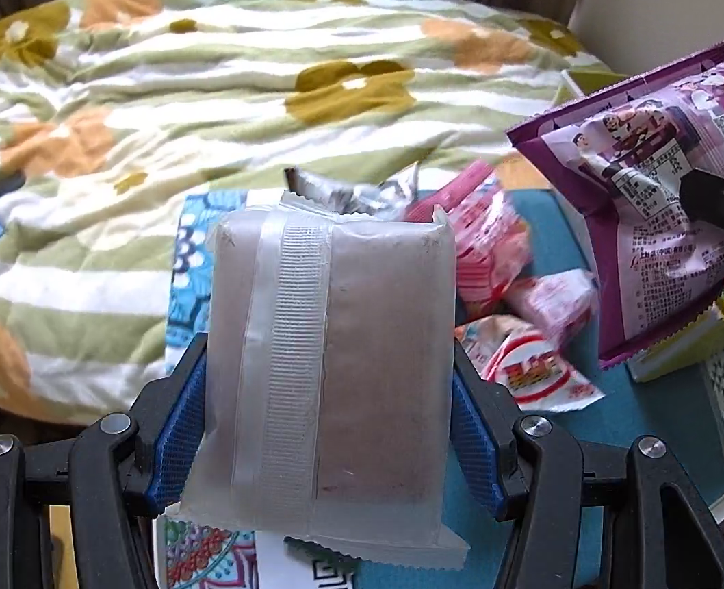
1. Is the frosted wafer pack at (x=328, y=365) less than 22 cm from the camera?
Yes
